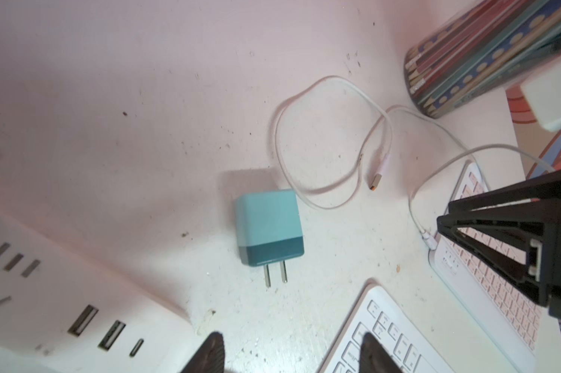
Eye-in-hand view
If the teal charger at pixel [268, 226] were pushed sideways until it fit snugly against the power strip, which way would it travel in the photo, left or right? Return JSON. Answer: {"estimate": "left"}
First claim: the teal charger is nearer the camera than the power strip. Second claim: the power strip is nearer the camera than the teal charger. Which is true, the second claim or the first claim? Return JSON. Answer: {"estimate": "the second claim"}
Swinging the camera left or right: which one points it more away from the power strip? Return JSON. Answer: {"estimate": "right"}
In a coordinate system for this image where y increases upward, would the power strip get a higher y value than the teal charger? Return JSON. Answer: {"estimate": "no"}
Starting at the camera, which would the arm touch after the longer straight move, the teal charger or the power strip? Return JSON. Answer: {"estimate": "the teal charger"}
